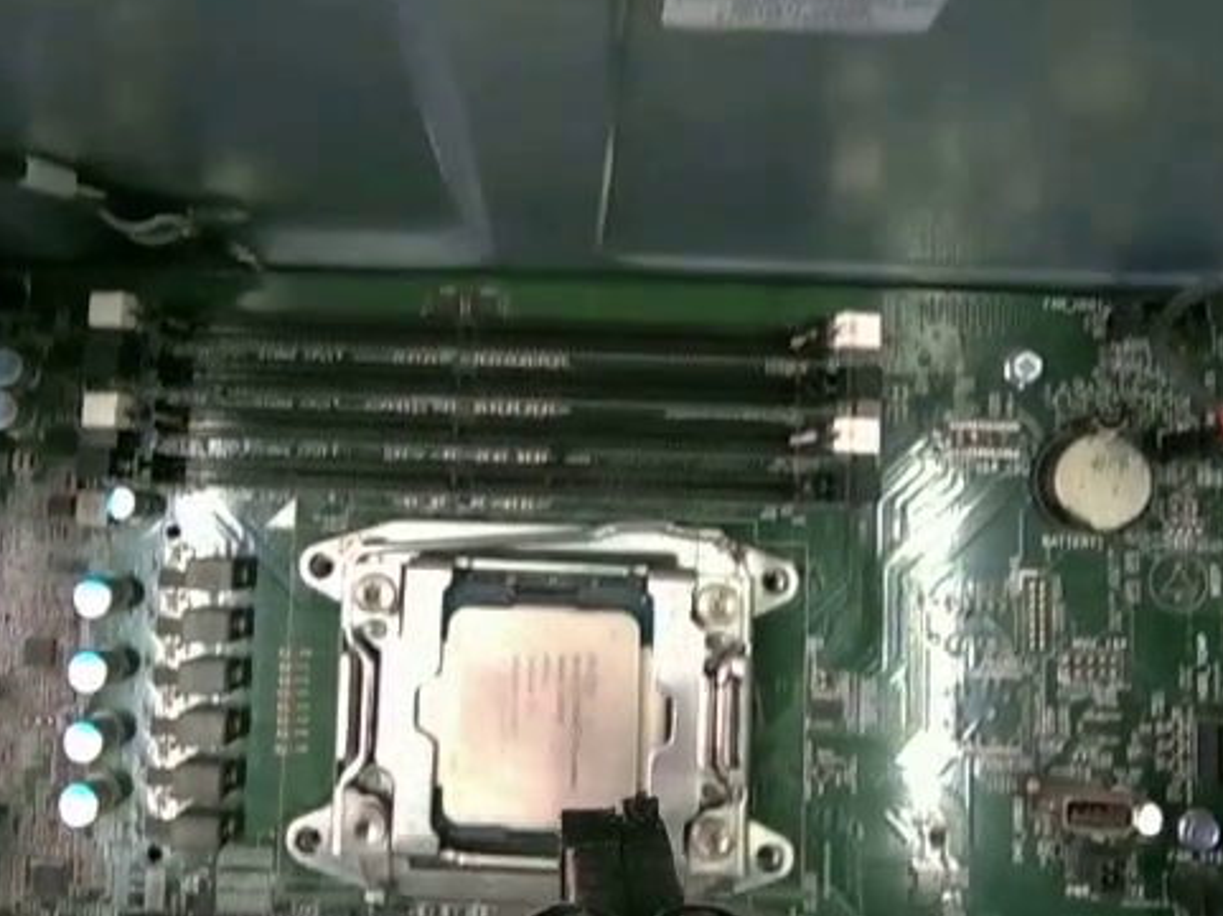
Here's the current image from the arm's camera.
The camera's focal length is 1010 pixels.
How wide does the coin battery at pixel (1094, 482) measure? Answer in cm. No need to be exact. Around 2 cm across.
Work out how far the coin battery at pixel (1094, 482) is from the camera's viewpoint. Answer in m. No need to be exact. That's 0.21 m.
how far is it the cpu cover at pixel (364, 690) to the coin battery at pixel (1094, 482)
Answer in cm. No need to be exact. ~15 cm
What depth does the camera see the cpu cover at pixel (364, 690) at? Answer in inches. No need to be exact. Depth: 8 in.
